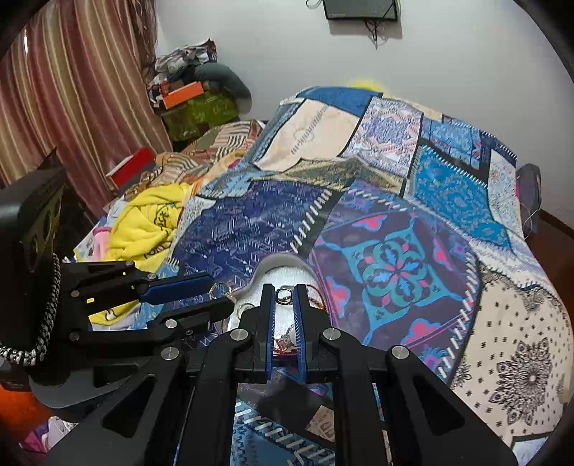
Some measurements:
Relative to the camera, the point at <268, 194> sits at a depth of 29.4 centimetres.
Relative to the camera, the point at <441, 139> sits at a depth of 43.2 centimetres.
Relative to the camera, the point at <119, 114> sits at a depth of 119.9 centimetres.
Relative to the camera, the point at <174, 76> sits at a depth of 111.5 centimetres.
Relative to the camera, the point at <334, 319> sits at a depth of 19.5 centimetres.
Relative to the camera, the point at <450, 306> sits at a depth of 16.3 centimetres.
